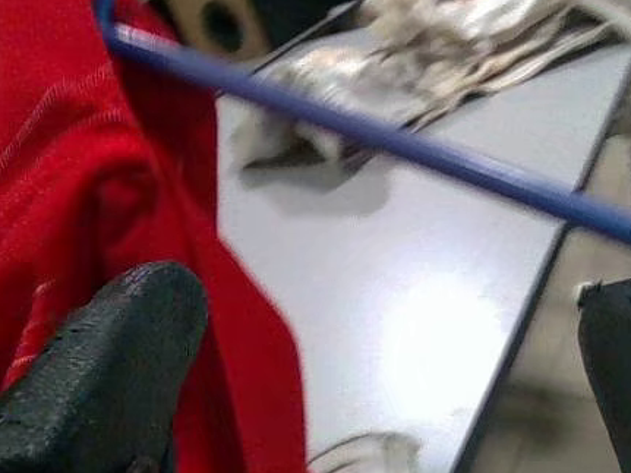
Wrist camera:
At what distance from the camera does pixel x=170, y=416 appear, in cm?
Approx. 8.7 centimetres

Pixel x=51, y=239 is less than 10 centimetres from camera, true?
No

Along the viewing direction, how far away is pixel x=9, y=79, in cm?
Approx. 14.8 centimetres

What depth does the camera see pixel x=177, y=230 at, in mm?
Approx. 135 millimetres

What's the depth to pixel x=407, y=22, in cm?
Approx. 62.5 centimetres

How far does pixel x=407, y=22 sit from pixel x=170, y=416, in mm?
Approx. 605 millimetres

